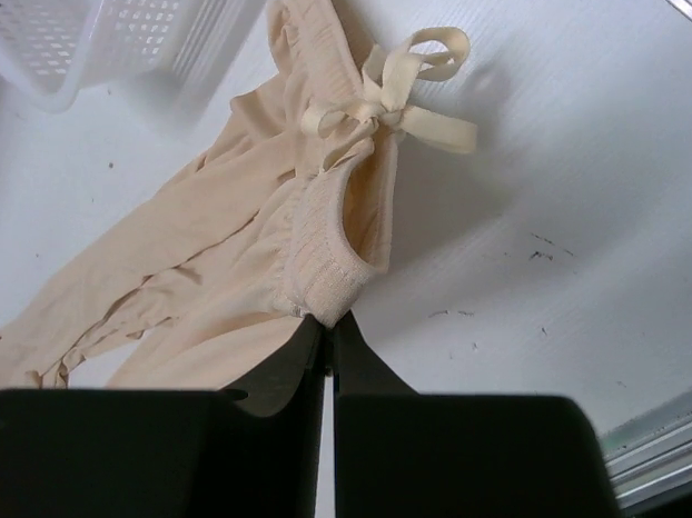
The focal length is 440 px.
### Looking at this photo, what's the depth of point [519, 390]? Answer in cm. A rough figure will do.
The camera is 32 cm from point [519, 390].

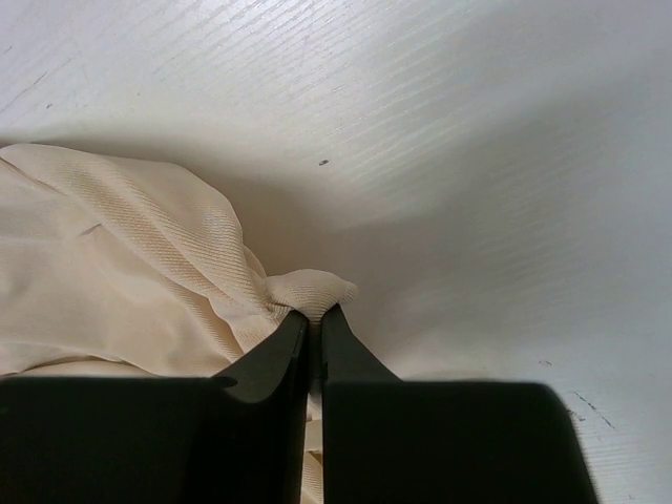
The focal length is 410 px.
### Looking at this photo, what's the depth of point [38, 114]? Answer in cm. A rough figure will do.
The camera is 17 cm from point [38, 114].

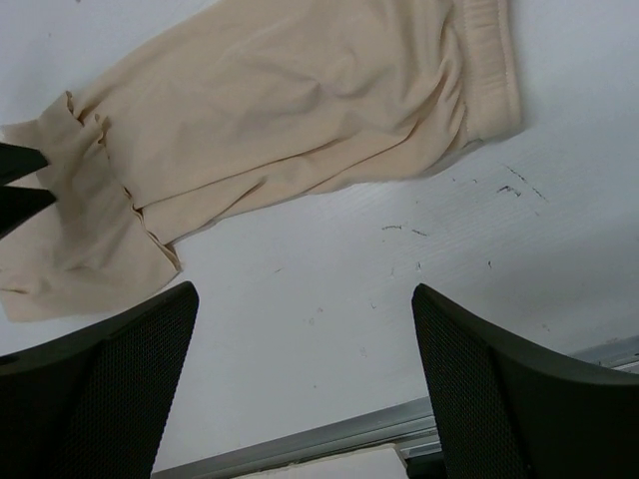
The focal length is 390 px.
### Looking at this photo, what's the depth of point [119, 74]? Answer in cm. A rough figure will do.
The camera is 37 cm from point [119, 74].

